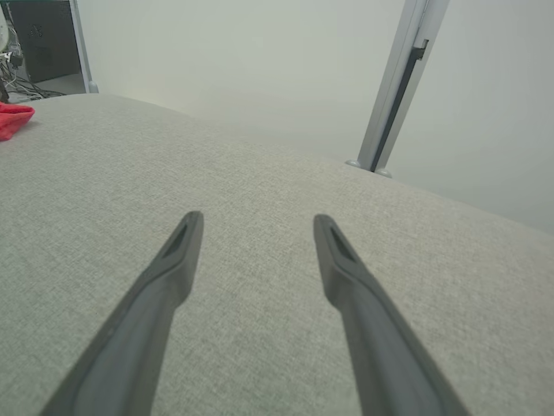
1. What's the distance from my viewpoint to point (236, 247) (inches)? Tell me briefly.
The camera is 7.9 inches from point (236, 247).
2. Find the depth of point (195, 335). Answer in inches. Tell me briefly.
Roughly 5.8 inches from the viewpoint.
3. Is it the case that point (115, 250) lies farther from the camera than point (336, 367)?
yes
